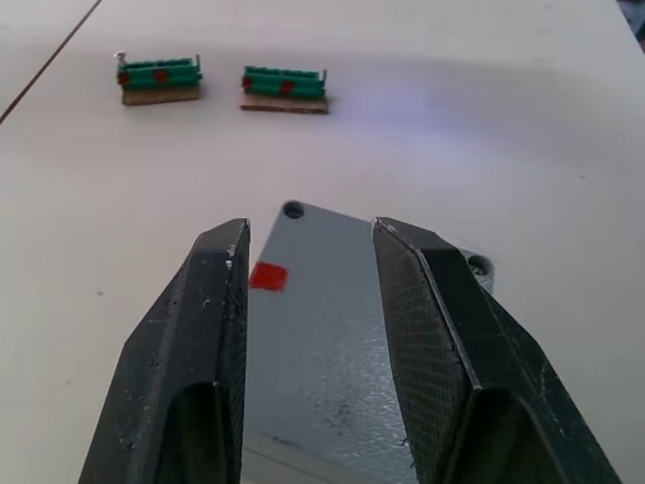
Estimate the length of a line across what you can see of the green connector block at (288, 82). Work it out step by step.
Physical size: about 4.6 cm
Edges: (242, 80), (323, 85)
Size in pixels = sqrt((323 - 242)^2 + (85 - 80)^2) = 81 px
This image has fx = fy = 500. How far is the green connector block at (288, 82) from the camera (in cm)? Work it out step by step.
Distance = focal length * physical size / size in pixels = 500 * 4.6 / 81 = 28.4 cm
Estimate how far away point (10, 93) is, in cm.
29.2
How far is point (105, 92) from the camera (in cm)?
29.3
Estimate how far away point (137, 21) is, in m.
0.34
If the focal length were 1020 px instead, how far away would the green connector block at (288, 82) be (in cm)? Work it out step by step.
Distance = focal length * physical size / size in pixels = 1020 * 4.6 / 81 = 57.9 cm
